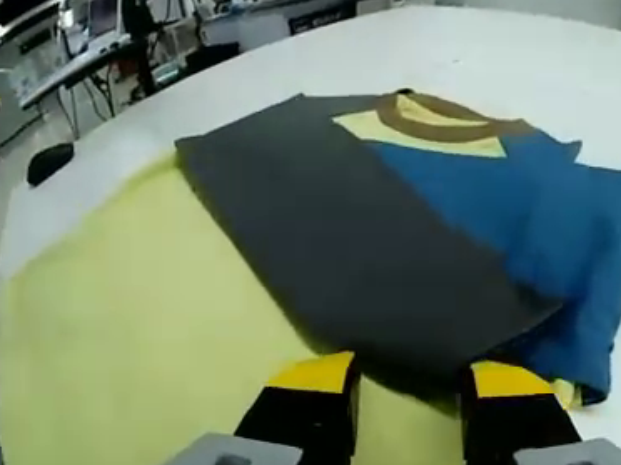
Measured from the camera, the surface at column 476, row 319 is 12.3 centimetres away.
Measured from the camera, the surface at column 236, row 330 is 16.1 centimetres away.
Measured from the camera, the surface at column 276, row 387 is 9.2 centimetres away.
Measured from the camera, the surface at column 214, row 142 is 29.2 centimetres away.
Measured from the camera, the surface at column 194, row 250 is 21.3 centimetres away.
